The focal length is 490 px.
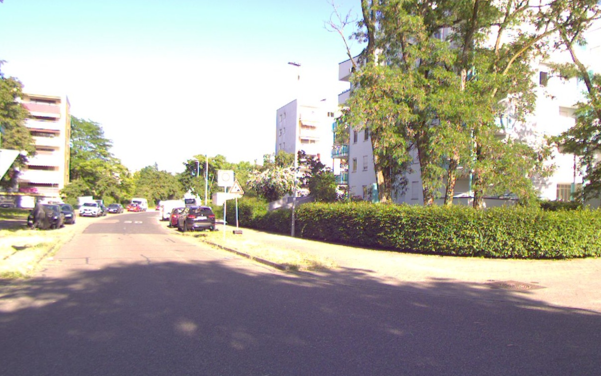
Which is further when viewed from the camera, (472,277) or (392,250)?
(392,250)

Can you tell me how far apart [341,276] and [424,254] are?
4.70 meters

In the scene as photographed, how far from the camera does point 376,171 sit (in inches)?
909

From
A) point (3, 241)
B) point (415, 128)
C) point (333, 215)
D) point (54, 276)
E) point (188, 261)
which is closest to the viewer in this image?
point (54, 276)

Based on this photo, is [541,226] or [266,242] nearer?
[541,226]

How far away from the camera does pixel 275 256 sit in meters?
14.6

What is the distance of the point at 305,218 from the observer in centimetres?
2395

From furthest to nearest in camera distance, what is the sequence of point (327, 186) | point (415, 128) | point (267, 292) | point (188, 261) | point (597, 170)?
point (327, 186) > point (597, 170) > point (415, 128) > point (188, 261) > point (267, 292)

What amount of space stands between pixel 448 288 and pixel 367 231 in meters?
8.64

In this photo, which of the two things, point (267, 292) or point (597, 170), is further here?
point (597, 170)

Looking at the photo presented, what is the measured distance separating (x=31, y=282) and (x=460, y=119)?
15.1m

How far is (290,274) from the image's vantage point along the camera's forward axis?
11570mm

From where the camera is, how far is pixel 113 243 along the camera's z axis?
61.0 ft

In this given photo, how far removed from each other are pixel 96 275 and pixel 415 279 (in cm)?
707

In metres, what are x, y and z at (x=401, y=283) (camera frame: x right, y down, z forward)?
(2.23, 2.01, 10.71)

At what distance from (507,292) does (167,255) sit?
971 centimetres

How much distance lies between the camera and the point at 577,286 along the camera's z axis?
10178mm

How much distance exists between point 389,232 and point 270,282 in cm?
796

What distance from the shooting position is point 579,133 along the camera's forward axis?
25.5 metres

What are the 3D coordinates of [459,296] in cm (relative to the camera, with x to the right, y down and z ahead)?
(304, 198, 919)

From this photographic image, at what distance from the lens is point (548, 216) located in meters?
15.0

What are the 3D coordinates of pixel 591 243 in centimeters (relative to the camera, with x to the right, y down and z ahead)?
(953, 174, 1563)

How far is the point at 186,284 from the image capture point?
954 cm
